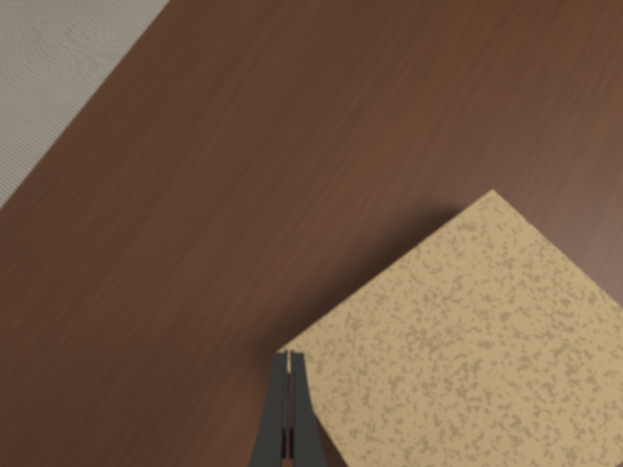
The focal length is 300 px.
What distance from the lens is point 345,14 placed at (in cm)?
26.6

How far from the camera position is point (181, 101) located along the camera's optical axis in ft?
0.855

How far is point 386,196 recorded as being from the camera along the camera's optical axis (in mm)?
221

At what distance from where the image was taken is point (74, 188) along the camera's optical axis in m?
0.248

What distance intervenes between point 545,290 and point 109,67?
2042mm

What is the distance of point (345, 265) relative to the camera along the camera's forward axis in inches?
8.30

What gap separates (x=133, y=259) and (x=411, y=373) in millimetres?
211

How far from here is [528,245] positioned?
0.558ft

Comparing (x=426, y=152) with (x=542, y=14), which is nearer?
(x=426, y=152)

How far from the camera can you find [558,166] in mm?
215

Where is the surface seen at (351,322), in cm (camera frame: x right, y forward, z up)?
(2.1, 16.8, -5.0)

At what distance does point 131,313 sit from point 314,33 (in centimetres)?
28.1

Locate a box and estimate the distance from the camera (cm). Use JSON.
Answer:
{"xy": [483, 374], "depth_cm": 15.6}

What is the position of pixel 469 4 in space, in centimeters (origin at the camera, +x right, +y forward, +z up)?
(13.1, 25.6, 19.2)

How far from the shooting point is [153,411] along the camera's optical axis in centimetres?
19.7

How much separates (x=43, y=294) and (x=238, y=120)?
214 mm
